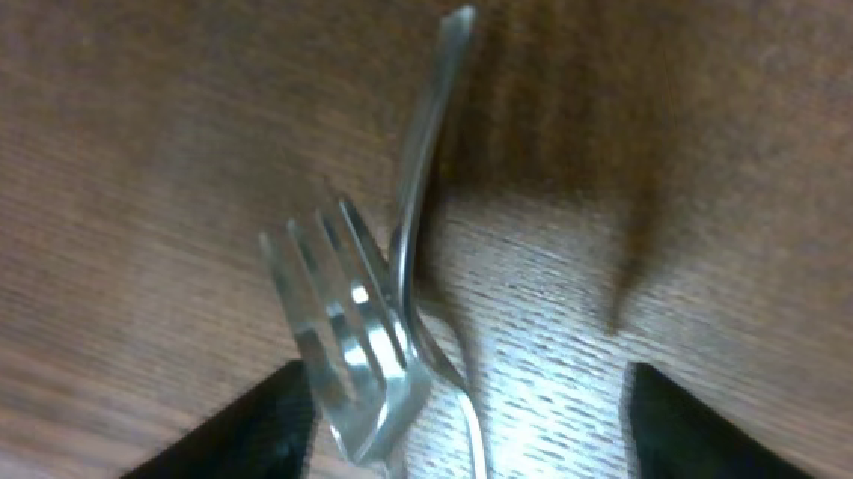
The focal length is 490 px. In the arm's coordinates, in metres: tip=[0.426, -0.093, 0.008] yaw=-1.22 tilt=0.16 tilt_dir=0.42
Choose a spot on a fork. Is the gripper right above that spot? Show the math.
Fork: pixel (348, 344)
Going straight down, the gripper lands at: (464, 344)
Offset right in the picture ≈ -0.025 m
Offset up in the picture ≈ 0.001 m
Picture right, in the arm's axes = (cos(yaw), sin(yaw)) = (cos(-1.22), sin(-1.22)) = (0.344, -0.939)
Picture up, in the arm's axes = (-sin(yaw), cos(yaw)) = (0.939, 0.344)
Move = offset right * picture right + offset up * picture up = -0.025 * (0.344, -0.939) + 0.001 * (0.939, 0.344) = (-0.008, 0.024) m
Target = tip + move = (0.426, -0.093) + (-0.008, 0.024) = (0.418, -0.069) m
Length of the move = sqrt((-0.008)^2 + 0.024^2) = 0.025 m
Lined up (within 0.02 m)? 0.025 >= 0.02, so no
